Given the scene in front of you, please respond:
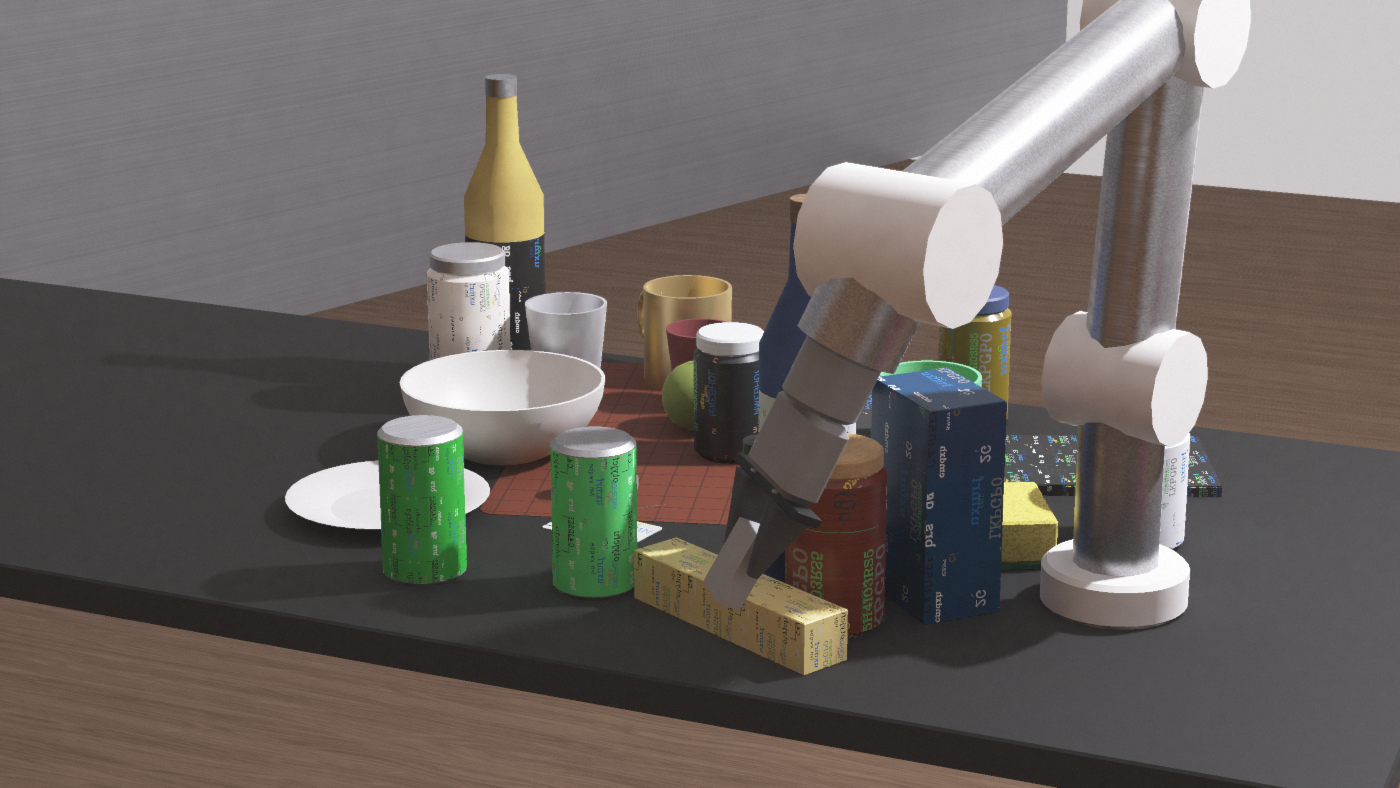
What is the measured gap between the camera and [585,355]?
2404 millimetres

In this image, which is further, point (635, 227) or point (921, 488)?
point (635, 227)

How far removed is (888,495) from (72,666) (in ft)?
6.890

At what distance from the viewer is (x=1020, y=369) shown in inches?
202.80

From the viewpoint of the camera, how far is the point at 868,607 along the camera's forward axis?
6.302ft

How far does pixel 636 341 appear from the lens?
5341mm

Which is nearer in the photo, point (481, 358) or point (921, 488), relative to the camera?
point (921, 488)

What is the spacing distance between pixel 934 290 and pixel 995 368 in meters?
0.878

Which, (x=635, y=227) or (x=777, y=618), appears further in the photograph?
(x=635, y=227)

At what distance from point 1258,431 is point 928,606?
296.2cm

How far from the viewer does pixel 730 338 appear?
2.269m

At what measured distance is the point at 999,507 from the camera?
1946 millimetres

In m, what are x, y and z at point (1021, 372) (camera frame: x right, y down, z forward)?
(0.636, -0.043, 5.132)

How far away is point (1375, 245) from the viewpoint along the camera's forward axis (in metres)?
6.087

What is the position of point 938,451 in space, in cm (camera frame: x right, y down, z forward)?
(17.6, 4.2, 191.1)

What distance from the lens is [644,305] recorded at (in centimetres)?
250.7

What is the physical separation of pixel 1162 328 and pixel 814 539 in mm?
298
